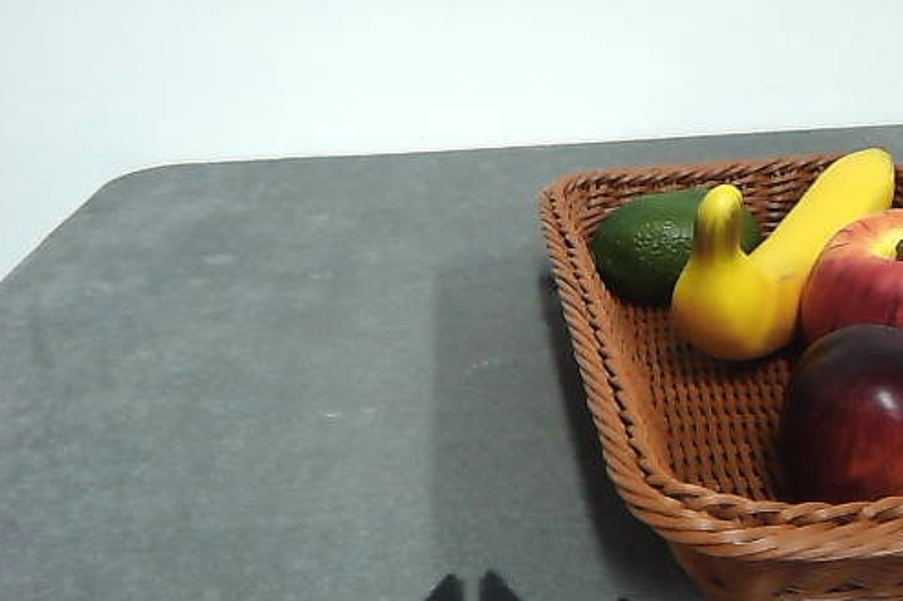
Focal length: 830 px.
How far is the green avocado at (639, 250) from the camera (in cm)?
40.7
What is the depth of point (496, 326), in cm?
43.7
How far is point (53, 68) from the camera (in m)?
0.654
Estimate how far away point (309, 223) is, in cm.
57.6
